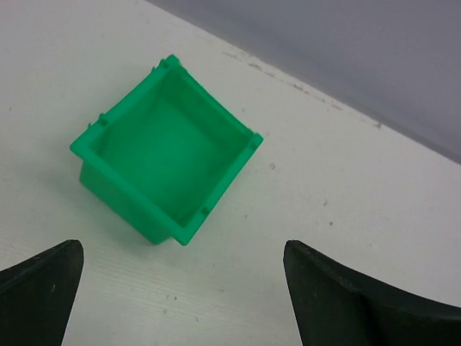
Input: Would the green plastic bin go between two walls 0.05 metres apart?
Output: nope
